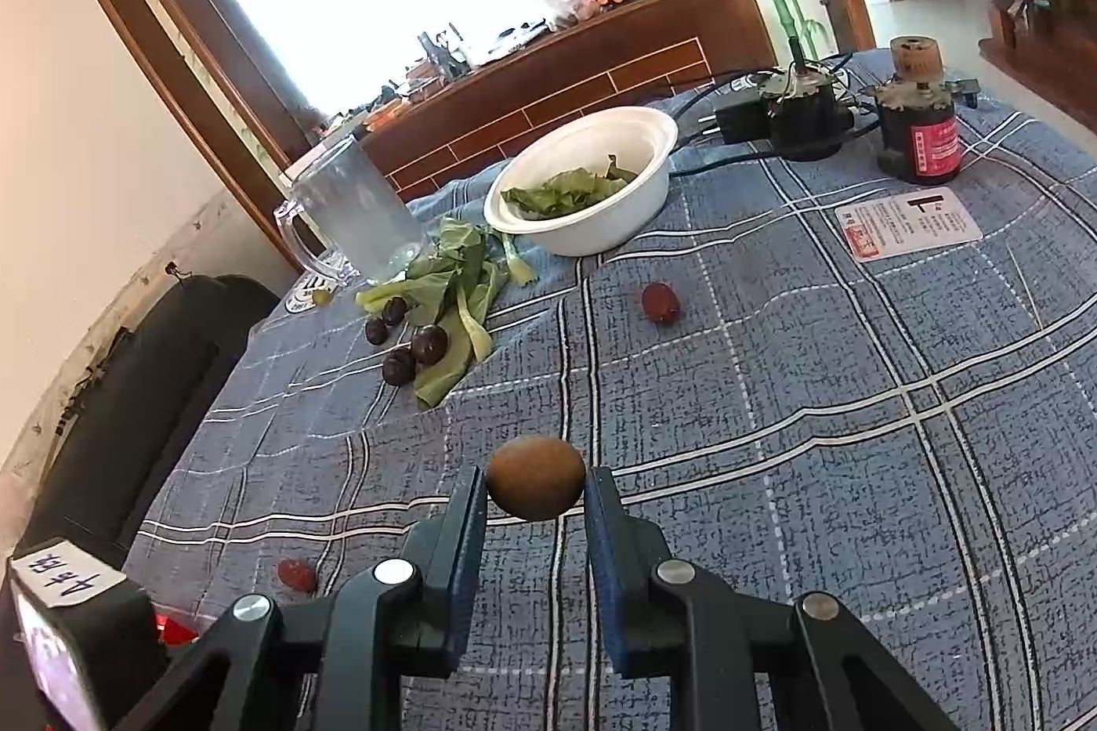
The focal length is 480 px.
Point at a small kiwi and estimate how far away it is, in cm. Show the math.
Pixel: (537, 478)
Edges: (535, 436), (535, 521)
Apparent size = 521 - 436 = 85 px
Actual size ≈ 2.2 cm
Depth = focal length × actual size / apparent size = 480 × 2.2 / 85 = 12.4 cm
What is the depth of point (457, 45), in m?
0.94
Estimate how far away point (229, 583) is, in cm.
26.8
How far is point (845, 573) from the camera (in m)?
0.12
